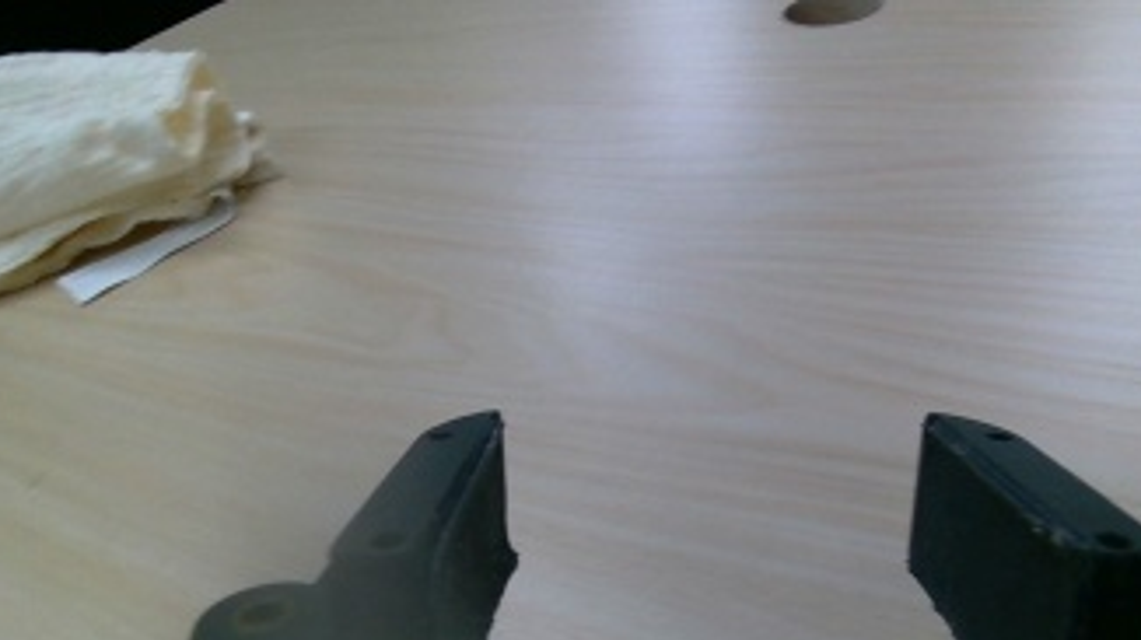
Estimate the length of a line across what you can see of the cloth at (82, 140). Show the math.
Actual size ≈ 8.2 cm
Edge pixels: (82, 54), (82, 250)
Size in the image = 250 − 54 = 196 px
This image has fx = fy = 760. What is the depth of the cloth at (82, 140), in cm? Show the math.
Depth = focal length × actual size / size in the image = 760 × 8.2 / 196 = 31.8 cm
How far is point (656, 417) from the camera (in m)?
0.198
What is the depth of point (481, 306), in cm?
24.8
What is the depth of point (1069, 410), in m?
0.175
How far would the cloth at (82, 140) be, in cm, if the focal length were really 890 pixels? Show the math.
Depth = focal length × actual size / size in the image = 890 × 8.2 / 196 = 37.2 cm
